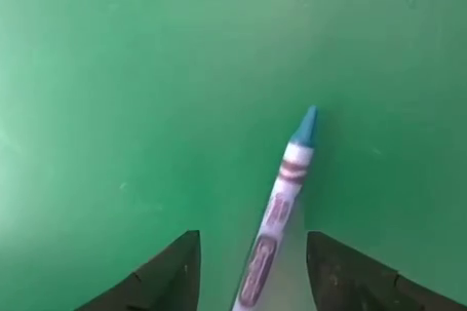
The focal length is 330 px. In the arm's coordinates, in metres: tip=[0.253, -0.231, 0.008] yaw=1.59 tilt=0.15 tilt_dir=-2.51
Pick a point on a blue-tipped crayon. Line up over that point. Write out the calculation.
Blue-tipped crayon: pixel (268, 231)
Going straight down, the gripper lands at: (255, 242)
Error right in the image ≈ 0.005 m
Error up in the image ≈ 0.005 m
Image right, in the arm's axes = (cos(yaw), sin(yaw)) = (cos(1.59), sin(1.59)) = (-0.019, 1.000)
Image up, in the arm's axes = (-sin(yaw), cos(yaw)) = (-1.000, -0.019)
Move = error right × image right + error up × image up = 0.005 × (-0.019, 1.000) + 0.005 × (-1.000, -0.019) = (-0.005, 0.005) m
New position = tip + move = (0.253, -0.231) + (-0.005, 0.005) = (0.248, -0.226) m
Length of the move = √((-0.005)² + 0.005²) = 0.007 m
Lined up already (within 0.02 m)? 0.007 < 0.02, so yes
